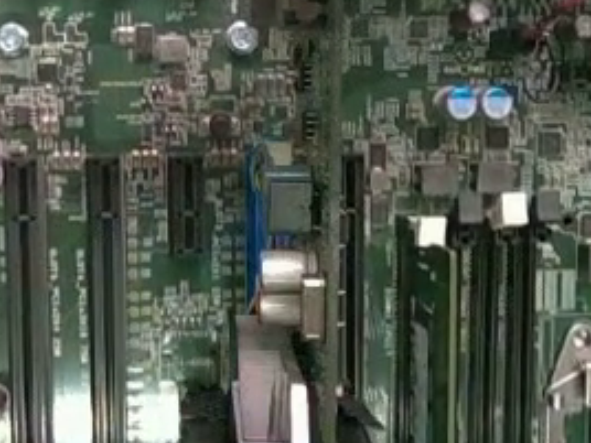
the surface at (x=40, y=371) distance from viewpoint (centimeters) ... 22
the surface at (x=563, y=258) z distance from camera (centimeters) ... 24
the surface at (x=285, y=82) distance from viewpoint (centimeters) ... 22
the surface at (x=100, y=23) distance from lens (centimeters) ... 22
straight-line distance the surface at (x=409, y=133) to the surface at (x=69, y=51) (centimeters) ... 9
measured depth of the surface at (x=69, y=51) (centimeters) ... 22
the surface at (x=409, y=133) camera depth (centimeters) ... 23
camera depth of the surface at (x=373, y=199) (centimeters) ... 23
